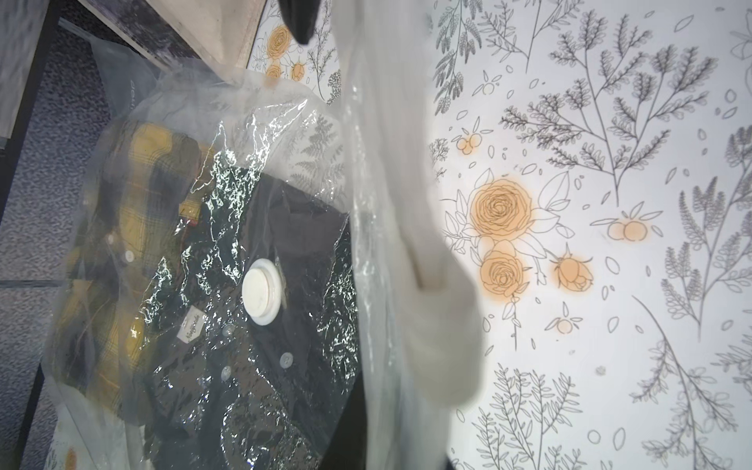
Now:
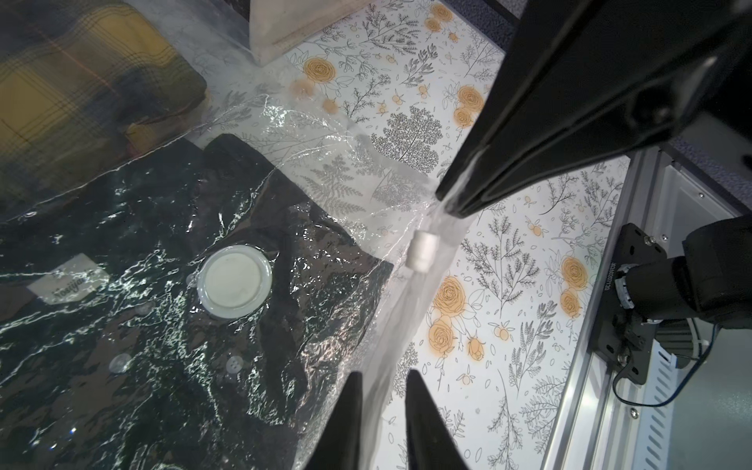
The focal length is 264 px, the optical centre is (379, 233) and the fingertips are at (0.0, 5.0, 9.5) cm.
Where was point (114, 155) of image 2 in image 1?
[182, 232]
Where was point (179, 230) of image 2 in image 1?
[225, 269]
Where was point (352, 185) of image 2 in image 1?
[338, 141]
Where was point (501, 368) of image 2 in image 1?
[640, 292]
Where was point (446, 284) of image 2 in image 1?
[492, 195]
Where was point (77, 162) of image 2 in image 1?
[167, 250]
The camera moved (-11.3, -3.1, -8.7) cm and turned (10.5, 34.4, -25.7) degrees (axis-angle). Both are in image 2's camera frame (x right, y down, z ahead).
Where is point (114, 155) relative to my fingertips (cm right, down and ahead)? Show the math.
Match in image 1: (182, 232)
Lens distortion: small
Without the rotation = (182, 232) rotated by (-10.5, -34.4, 25.7) degrees = (-300, 48)
Shift in x = -300 - 114 = -414 px
Pixels from centre = -300 - 379 = -679 px
Depth = (focal length · move right - pixels from centre · move ahead) / shift = (264 · (-11.3) - (-679) · (-8.7)) / (-414) = (-2983.2 - 5907.3) / (-414) = -8890.5 / (-414) = 21.5 cm
Right of the camera ≈ -21.7 cm
Down from the camera ≈ -5.9 cm
Offset = (right, down, depth) - fingertips = (-21.7, -5.9, 21.5) - (0.0, 5.0, 9.5) = (-21.7, -10.9, 12.0) cm
Is that point where the fingertips would close? no
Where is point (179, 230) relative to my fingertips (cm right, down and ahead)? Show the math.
Match in image 1: (225, 269)
Lens distortion: small
Without the rotation = (225, 269) rotated by (-10.5, -34.4, 25.7) degrees = (-204, 173)
Shift in x = -204 - 179 = -383 px
Pixels from centre = -204 - 379 = -583 px
Depth = (focal length · move right - pixels from centre · move ahead) / shift = (264 · (-11.3) - (-583) · (-8.7)) / (-383) = (-2983.2 - 5072.1) / (-383) = -8055.3 / (-383) = 21.0 cm
Right of the camera = (x - centre x) · depth / focal length = (179 - 379) · 21.0 / 264 = -15.9 cm
Down from the camera = (y - centre y) · depth / focal length = (230 - 233) · 21.0 / 264 = -0.2 cm
Offset = (right, down, depth) - fingertips = (-15.9, -0.2, 21.0) - (0.0, 5.0, 9.5) = (-15.9, -5.2, 11.5) cm
Is that point where the fingertips would close? no
